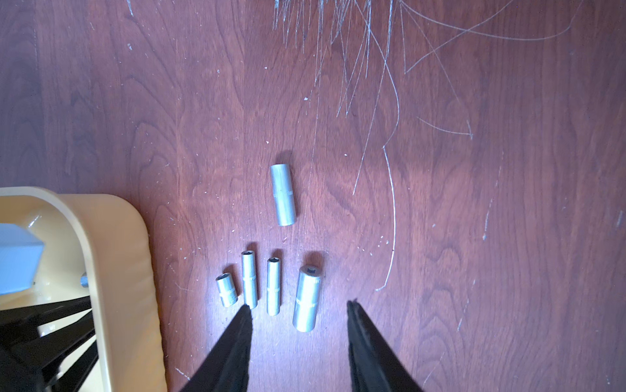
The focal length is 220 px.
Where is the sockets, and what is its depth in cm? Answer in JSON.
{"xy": [274, 285], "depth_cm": 19.0}
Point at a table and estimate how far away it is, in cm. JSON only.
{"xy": [474, 203], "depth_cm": 17.2}
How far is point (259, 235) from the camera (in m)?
0.198
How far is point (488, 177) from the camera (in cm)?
16.9
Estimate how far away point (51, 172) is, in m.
0.222
